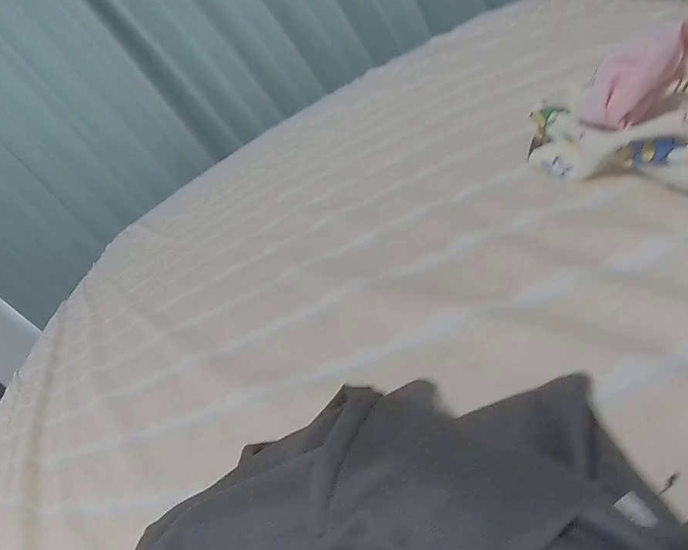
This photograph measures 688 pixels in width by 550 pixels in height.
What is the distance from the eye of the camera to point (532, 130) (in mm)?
401

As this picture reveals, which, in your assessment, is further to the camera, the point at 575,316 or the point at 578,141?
the point at 578,141

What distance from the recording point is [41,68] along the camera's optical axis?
1.284 meters

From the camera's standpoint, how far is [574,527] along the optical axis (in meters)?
0.113

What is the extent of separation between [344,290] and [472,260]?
108 millimetres

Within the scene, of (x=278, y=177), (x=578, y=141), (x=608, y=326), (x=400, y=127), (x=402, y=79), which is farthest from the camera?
(x=402, y=79)

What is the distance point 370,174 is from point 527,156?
0.648ft

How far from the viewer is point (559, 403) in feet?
0.529

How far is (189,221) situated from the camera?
847mm

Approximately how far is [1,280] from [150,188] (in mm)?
1207

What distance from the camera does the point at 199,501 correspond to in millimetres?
197

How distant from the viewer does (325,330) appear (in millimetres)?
311

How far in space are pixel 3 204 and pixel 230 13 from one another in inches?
55.86

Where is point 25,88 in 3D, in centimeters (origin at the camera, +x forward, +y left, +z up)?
(131.4, 124.7, 85.5)

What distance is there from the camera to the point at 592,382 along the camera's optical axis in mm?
177

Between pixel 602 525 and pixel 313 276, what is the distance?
31.2 centimetres

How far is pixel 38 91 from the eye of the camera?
52.51 inches

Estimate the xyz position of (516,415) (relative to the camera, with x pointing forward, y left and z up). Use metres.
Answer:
(0.166, -0.079, -0.059)

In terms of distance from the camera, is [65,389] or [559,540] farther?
[65,389]

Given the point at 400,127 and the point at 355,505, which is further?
the point at 400,127

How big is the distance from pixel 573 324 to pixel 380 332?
12.4cm

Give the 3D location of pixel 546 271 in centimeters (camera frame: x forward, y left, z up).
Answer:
(24.7, -12.9, 0.7)

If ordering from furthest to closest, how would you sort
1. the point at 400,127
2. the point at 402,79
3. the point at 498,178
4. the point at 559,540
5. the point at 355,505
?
the point at 402,79 → the point at 400,127 → the point at 498,178 → the point at 355,505 → the point at 559,540
